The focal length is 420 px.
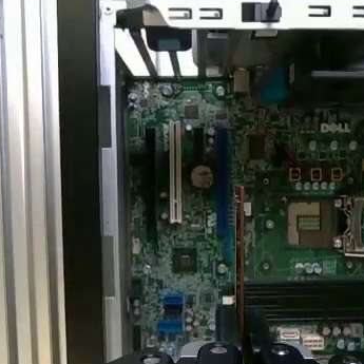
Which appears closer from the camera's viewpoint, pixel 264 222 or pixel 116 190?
pixel 116 190

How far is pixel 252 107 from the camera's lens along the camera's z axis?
0.365 m

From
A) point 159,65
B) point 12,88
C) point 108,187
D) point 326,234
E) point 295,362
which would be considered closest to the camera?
point 295,362

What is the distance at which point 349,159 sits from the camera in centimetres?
36.0

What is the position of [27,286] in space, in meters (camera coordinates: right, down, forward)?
(-0.141, 0.096, 0.386)

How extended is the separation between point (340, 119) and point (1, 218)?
0.316m

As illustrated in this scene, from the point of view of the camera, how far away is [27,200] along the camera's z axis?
1.270 feet

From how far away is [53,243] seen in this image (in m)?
0.385

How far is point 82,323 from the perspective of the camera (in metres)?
0.212

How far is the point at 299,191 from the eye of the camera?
1.187 feet

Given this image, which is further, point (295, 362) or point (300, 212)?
point (300, 212)

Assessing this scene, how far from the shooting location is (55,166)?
38.5 cm

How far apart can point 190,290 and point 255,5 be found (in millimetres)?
245

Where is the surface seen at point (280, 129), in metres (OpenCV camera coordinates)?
(0.086, -0.046, 0.364)

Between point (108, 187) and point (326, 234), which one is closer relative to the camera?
point (108, 187)

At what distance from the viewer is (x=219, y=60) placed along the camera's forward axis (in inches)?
12.64

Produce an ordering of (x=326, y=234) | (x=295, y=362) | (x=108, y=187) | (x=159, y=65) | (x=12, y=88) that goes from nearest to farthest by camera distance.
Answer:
(x=295, y=362) → (x=108, y=187) → (x=159, y=65) → (x=326, y=234) → (x=12, y=88)

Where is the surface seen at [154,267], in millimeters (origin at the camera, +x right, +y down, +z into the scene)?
(-24, 76, 369)

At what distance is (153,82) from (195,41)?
94mm

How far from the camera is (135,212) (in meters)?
0.369

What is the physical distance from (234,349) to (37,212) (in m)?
0.308

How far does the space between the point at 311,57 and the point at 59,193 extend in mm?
251

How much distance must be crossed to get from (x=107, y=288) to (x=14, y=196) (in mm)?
209
